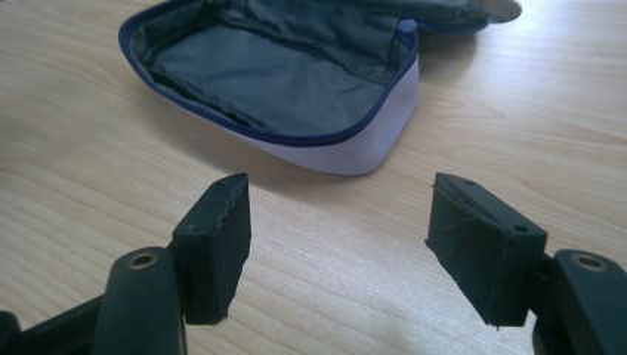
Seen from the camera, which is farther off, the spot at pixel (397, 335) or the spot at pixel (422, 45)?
spot at pixel (422, 45)
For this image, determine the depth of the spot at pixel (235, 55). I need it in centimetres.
26.3
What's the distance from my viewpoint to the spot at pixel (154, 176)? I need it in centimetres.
21.2
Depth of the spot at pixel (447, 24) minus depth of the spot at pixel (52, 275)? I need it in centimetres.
3.8
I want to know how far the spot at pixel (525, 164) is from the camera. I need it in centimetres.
18.7
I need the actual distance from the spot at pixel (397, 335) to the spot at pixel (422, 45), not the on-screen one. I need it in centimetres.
21.9
